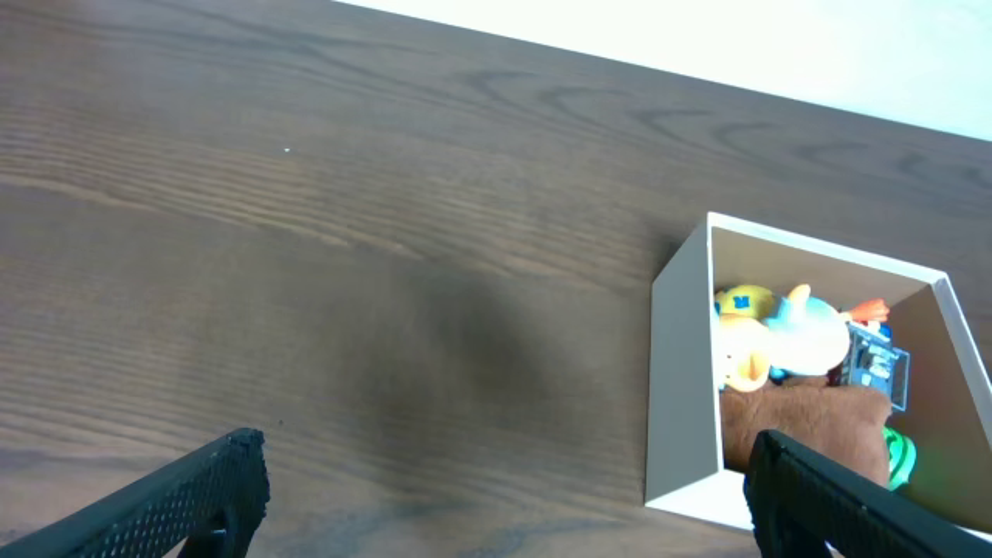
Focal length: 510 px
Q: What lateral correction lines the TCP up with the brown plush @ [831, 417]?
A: 20.0 cm to the right, roughly.
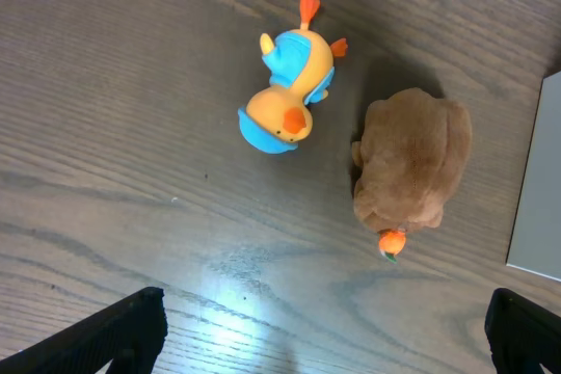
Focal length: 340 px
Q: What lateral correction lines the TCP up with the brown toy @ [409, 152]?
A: 5.9 cm to the right, roughly.
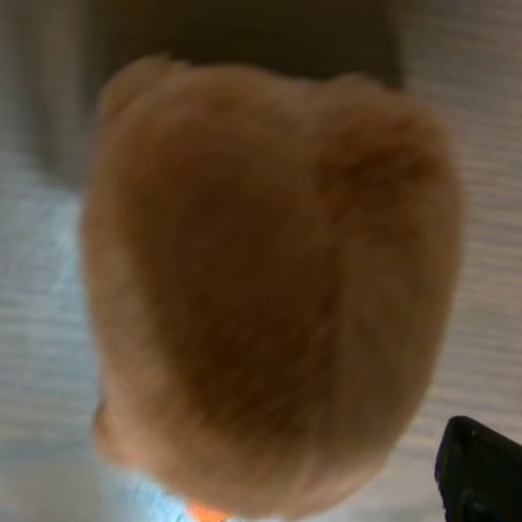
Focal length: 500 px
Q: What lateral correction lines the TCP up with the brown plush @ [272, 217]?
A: 1.2 cm to the right, roughly.
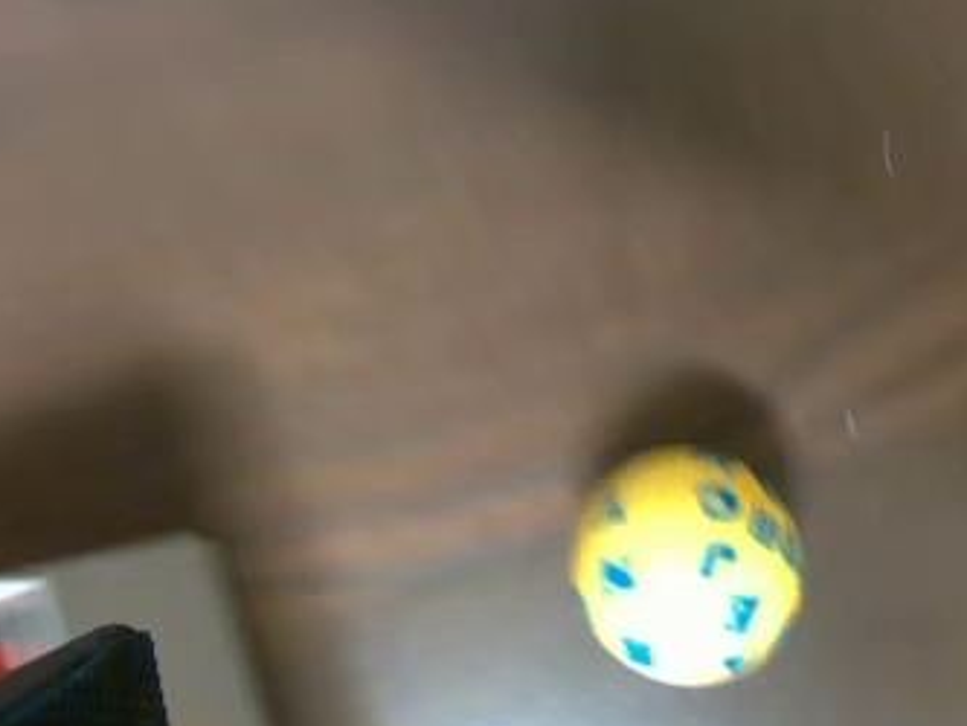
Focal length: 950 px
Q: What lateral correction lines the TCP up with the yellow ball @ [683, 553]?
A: 2.2 cm to the right, roughly.
